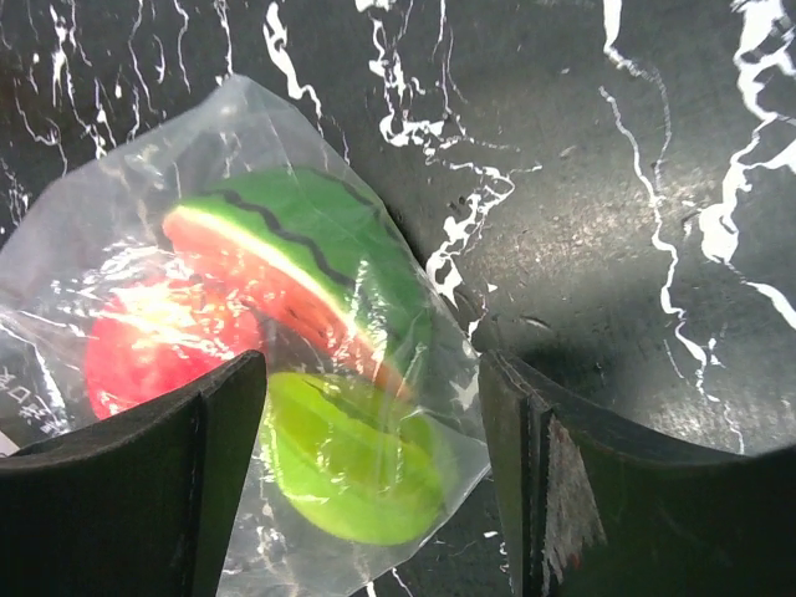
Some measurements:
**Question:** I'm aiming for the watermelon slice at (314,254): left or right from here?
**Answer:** I'm going with left.

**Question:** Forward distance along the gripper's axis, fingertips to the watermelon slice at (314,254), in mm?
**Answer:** That'd be 46 mm.

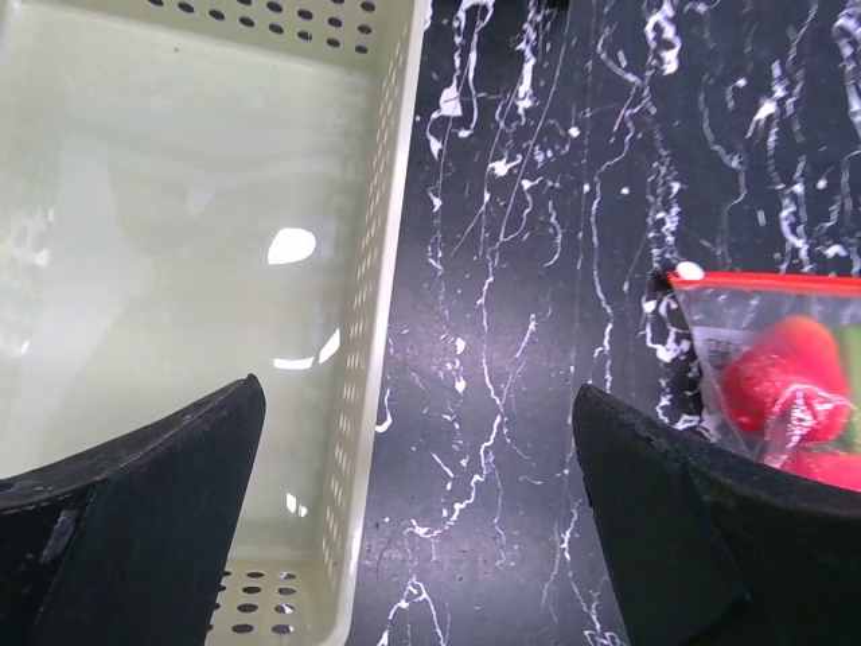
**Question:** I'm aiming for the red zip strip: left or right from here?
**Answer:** I'm going with right.

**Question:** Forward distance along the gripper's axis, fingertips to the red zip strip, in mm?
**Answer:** That'd be 155 mm.

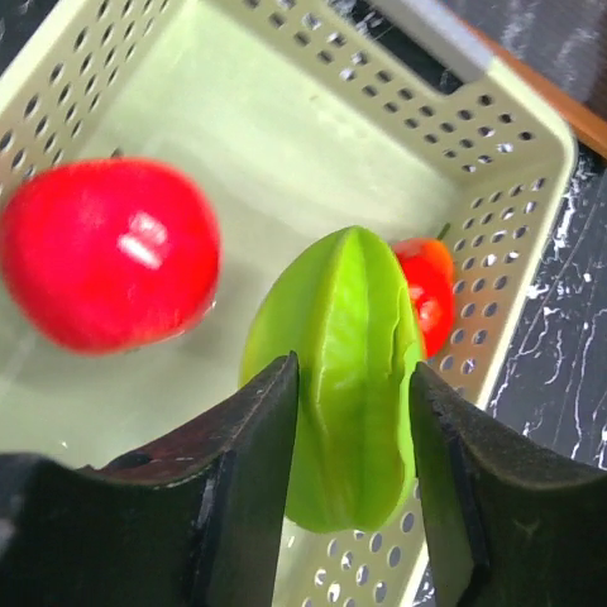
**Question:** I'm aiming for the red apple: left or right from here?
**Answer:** I'm going with left.

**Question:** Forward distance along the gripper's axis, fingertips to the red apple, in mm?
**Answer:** That'd be 39 mm.

